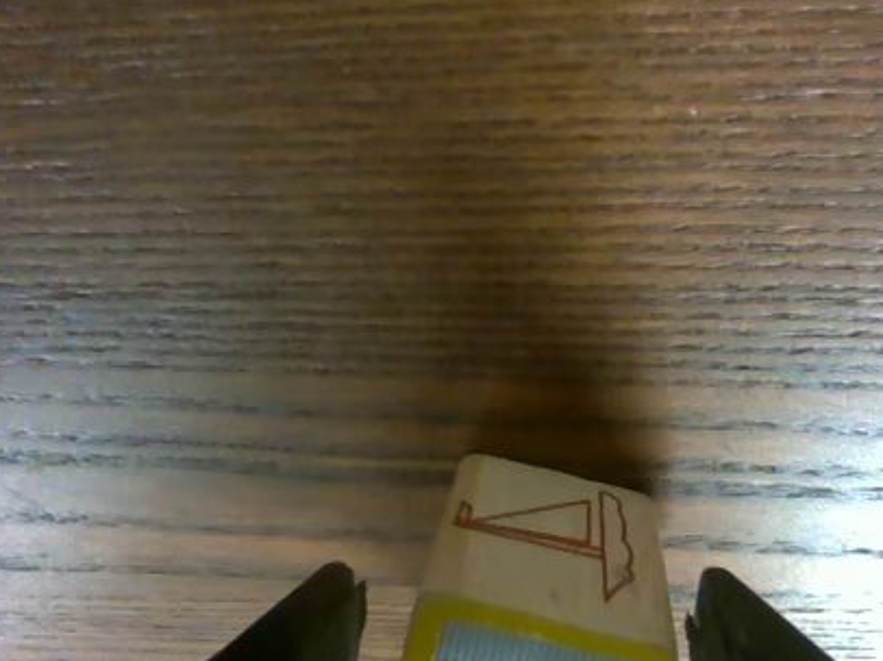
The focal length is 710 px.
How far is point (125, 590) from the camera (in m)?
0.118
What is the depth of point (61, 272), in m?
0.099
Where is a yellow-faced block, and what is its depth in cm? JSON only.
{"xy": [540, 653], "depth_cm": 7.9}
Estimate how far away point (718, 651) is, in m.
0.082
